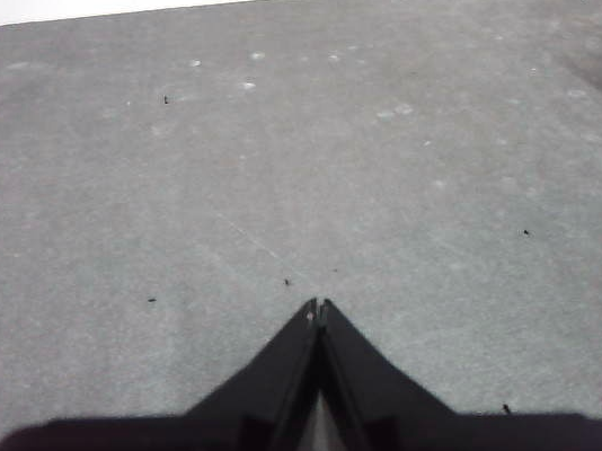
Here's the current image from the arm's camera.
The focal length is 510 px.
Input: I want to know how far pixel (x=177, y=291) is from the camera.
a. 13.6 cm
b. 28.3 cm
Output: b. 28.3 cm
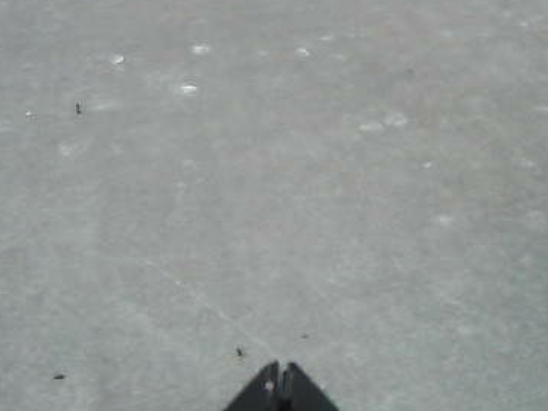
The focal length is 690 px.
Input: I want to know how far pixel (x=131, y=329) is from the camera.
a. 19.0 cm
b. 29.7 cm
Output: b. 29.7 cm
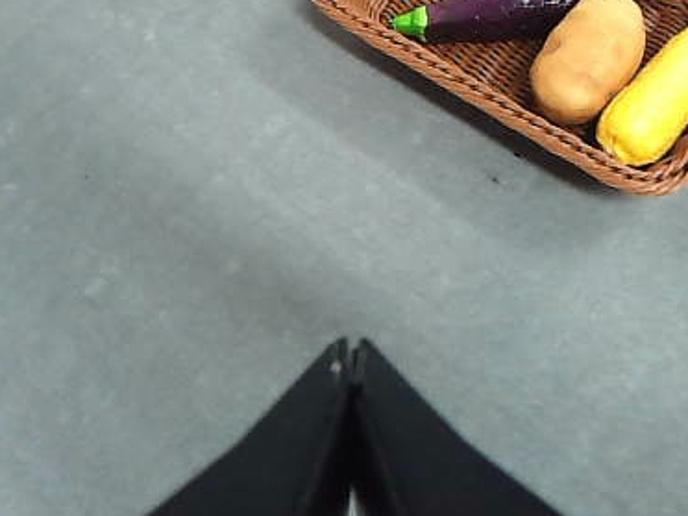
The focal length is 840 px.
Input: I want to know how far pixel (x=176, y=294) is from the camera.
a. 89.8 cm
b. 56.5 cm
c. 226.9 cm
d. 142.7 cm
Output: b. 56.5 cm
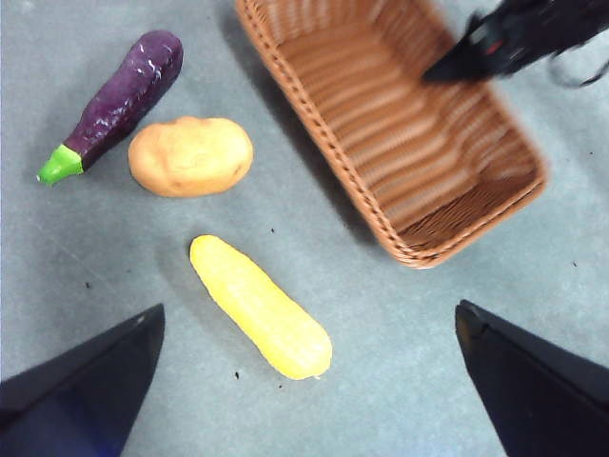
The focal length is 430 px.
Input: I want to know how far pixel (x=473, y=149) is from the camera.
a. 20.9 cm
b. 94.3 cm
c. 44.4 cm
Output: c. 44.4 cm
